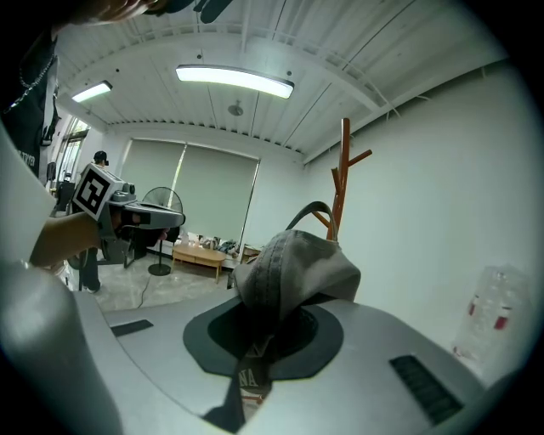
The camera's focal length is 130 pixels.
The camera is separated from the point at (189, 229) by 2.52 m.
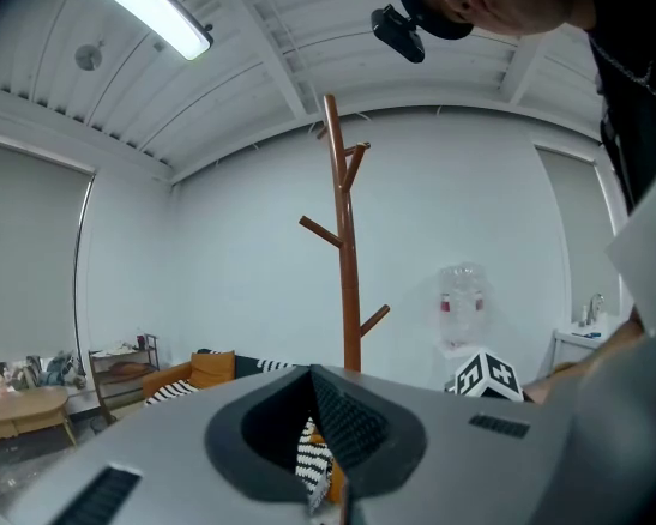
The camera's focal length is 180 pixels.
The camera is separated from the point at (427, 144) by 1.30 m.
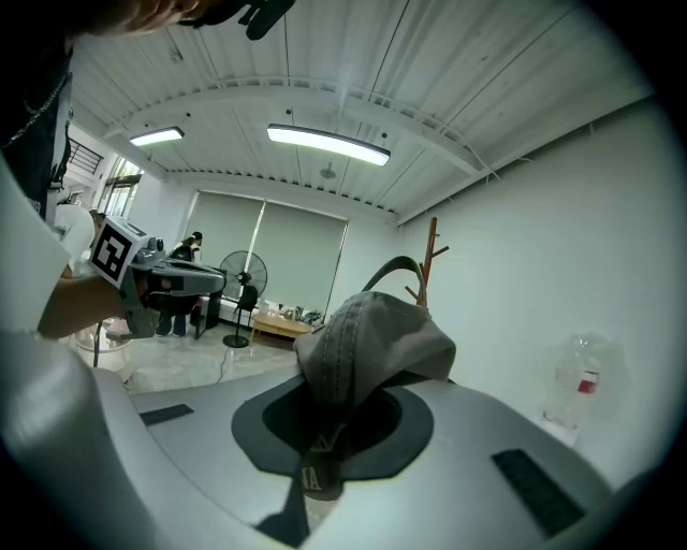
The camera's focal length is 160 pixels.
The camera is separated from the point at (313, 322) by 2.91 m.
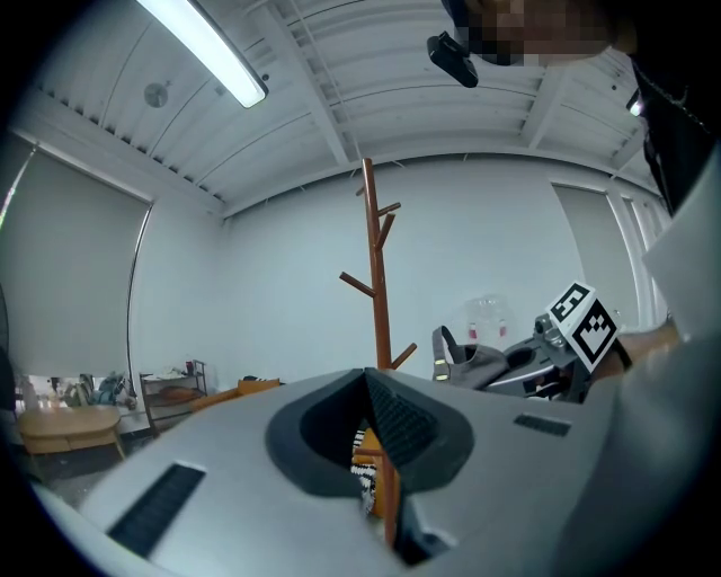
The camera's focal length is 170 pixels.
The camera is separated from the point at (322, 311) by 1.46 m.
